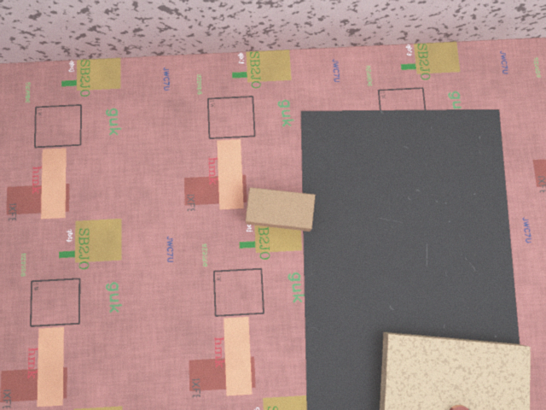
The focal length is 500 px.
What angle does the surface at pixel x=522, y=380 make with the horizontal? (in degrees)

0

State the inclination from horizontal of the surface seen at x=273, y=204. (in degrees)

0

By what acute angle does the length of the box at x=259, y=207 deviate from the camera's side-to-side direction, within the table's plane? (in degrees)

6

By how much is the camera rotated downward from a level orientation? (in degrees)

81

